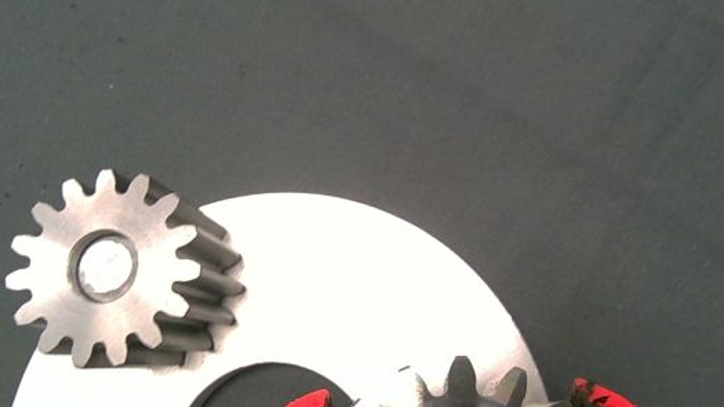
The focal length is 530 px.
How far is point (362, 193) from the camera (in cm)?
14.7
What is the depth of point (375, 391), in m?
0.085
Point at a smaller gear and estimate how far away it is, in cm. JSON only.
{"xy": [126, 276], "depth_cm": 11.4}
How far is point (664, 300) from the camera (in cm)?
14.2
